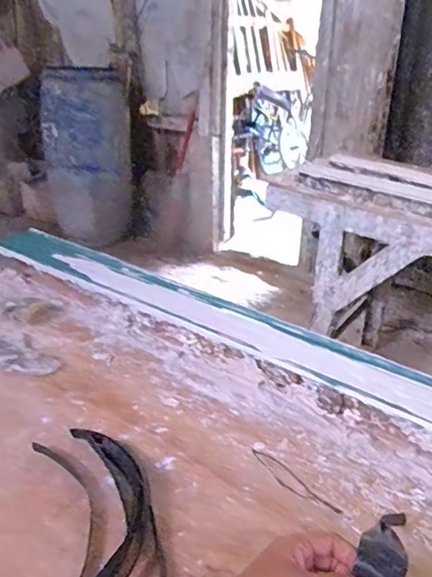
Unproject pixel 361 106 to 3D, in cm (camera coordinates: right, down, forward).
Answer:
(61.9, -75.7, 230.7)

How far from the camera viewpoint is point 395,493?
0.56 meters

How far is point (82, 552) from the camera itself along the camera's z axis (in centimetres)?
49.4

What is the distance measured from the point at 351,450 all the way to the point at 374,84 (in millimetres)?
1869

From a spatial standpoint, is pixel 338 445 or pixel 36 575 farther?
pixel 338 445

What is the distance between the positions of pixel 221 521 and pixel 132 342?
0.37m

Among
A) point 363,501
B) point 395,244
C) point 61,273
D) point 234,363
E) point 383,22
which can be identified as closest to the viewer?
point 363,501

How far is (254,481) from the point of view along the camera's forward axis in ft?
1.92

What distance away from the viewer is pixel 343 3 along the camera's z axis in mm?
2249

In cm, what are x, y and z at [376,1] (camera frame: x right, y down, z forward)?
(60.7, -107.0, 210.0)

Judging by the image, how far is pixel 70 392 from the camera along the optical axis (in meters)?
0.73

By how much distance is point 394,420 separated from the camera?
0.63 meters

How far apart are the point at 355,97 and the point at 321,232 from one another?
3.438ft

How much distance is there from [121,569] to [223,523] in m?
0.12

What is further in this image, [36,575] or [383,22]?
[383,22]

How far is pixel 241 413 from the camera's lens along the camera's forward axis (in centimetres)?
68.9

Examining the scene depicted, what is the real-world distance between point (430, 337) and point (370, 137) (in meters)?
1.04

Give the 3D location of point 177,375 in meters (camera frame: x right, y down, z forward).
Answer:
(-0.055, 0.127, 0.758)

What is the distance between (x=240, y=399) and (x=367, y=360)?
0.598 feet

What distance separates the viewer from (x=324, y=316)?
1.69 meters

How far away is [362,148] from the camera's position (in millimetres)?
2277

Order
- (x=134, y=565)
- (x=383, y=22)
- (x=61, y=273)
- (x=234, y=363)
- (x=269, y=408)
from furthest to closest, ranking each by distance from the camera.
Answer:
(x=383, y=22), (x=61, y=273), (x=234, y=363), (x=269, y=408), (x=134, y=565)

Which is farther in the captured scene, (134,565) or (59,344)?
(59,344)
